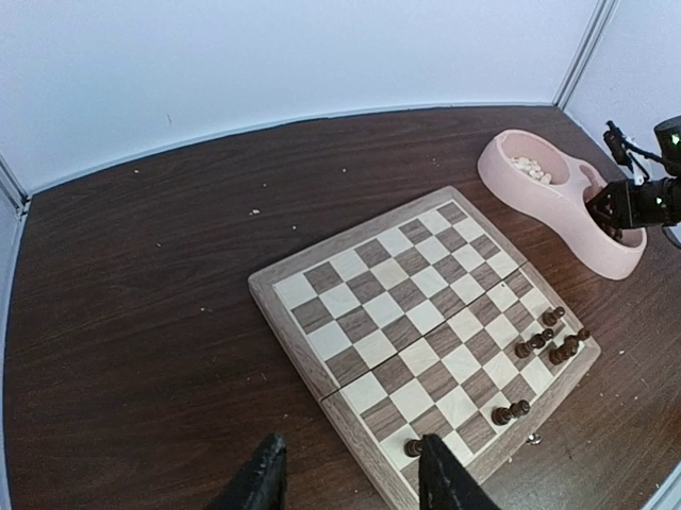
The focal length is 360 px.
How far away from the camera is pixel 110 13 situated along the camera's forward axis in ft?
1.02

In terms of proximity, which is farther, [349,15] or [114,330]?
[349,15]

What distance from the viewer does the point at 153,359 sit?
31.4 centimetres

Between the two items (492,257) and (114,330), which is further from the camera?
(492,257)

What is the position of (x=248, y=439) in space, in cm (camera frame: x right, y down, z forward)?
(-9.1, 15.5, 28.5)

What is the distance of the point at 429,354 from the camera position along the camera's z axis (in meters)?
0.32

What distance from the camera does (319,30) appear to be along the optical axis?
1.505ft

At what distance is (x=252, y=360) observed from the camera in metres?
0.33

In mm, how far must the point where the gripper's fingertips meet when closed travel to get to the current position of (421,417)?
219

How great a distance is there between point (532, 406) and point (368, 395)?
16.3cm

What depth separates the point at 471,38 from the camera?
1.797 ft

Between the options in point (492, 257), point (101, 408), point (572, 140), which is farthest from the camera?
point (572, 140)

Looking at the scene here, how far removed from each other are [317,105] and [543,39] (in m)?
0.52

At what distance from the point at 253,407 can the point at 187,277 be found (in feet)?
0.54

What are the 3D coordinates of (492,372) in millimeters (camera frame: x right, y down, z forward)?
(137, 103, 316)

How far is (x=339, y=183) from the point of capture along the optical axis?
47.2 centimetres

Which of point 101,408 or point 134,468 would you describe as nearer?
point 134,468

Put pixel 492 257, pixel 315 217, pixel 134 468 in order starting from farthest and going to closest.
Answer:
pixel 315 217
pixel 492 257
pixel 134 468

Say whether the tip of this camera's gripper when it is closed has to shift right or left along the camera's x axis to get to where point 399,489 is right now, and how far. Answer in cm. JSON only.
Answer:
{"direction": "right", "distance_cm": 3.9}

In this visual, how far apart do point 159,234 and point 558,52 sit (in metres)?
0.87

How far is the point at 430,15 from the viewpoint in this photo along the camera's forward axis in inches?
19.28

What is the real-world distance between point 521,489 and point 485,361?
0.14 metres

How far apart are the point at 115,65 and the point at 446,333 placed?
546 millimetres

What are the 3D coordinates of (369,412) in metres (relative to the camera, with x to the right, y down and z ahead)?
(0.017, 0.125, 0.287)

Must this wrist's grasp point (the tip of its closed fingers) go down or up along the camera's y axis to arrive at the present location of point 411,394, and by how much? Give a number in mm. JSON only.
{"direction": "down", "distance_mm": 61}

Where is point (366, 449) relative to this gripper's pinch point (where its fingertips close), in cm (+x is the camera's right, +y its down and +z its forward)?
(1.2, 9.9, 17.5)

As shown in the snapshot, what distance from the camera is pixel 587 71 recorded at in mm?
653
